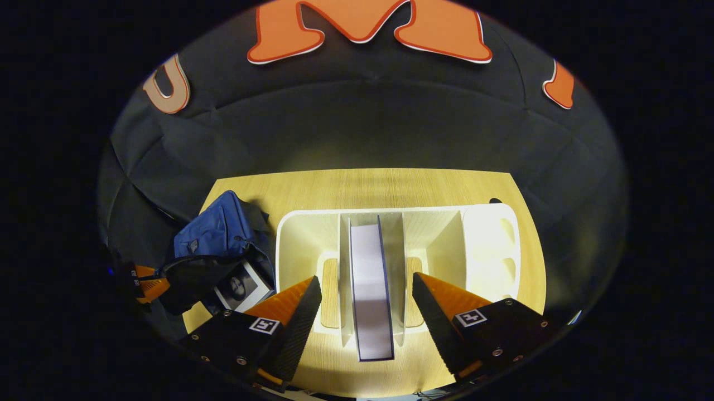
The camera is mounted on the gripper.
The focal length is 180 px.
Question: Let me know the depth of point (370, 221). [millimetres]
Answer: 245 millimetres

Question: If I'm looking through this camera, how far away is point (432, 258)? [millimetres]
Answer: 321 millimetres

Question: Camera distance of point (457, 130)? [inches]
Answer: 12.4 inches

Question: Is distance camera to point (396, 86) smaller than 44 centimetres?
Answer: Yes

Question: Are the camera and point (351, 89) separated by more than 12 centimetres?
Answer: Yes

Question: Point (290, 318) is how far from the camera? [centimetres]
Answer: 7.8 centimetres

